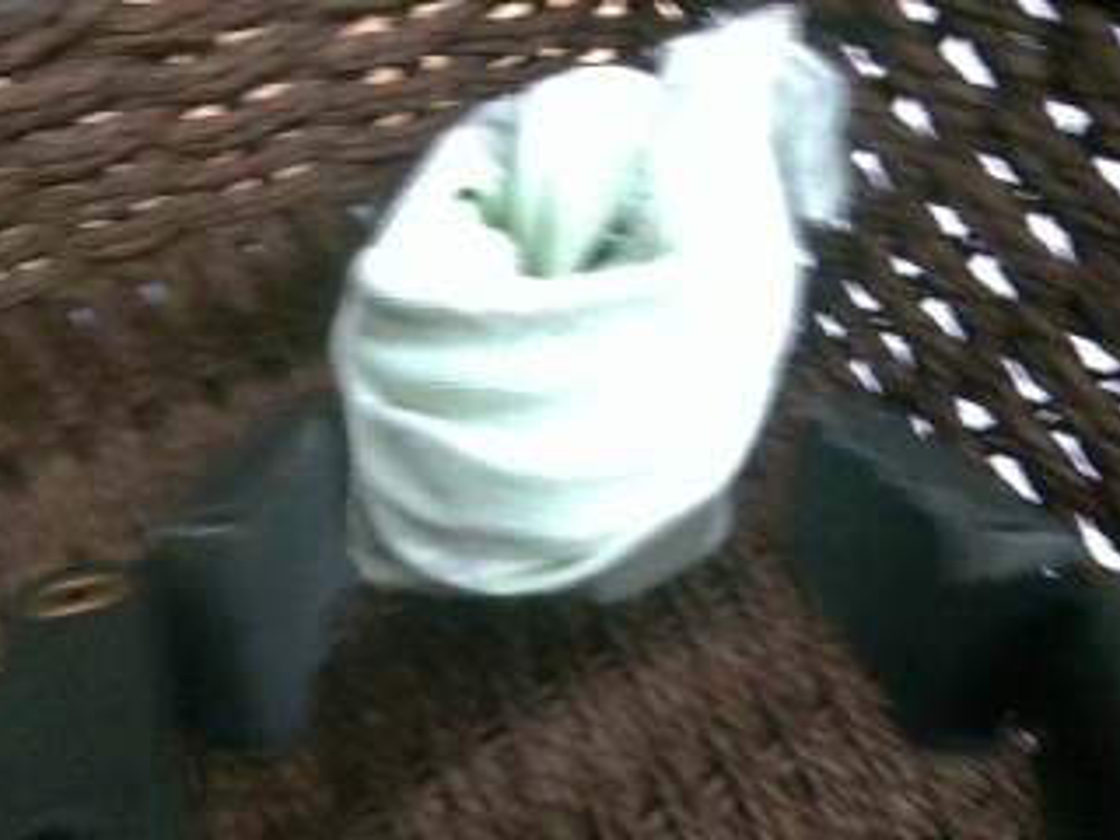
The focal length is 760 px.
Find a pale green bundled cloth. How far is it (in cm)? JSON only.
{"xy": [565, 369], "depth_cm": 7.6}
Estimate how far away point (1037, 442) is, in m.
0.107
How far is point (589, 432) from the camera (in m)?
0.078
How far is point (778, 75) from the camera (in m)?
0.094
